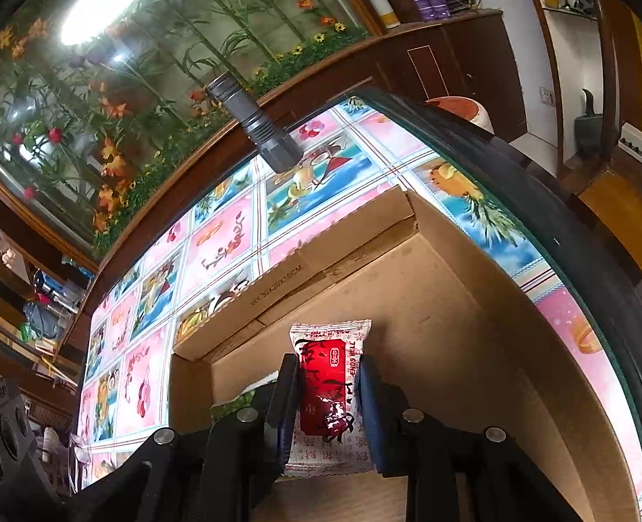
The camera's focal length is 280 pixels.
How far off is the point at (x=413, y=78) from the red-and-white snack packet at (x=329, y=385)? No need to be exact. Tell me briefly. Straight line: 1289 mm.
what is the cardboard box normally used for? it's used for packing, storing or shipping things.
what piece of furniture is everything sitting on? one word table
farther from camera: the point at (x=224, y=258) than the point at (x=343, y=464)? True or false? True.
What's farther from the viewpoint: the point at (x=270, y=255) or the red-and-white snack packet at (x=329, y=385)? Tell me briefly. The point at (x=270, y=255).
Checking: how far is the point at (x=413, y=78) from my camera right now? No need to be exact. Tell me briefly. 975 mm from the camera.
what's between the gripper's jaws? a red and white packet
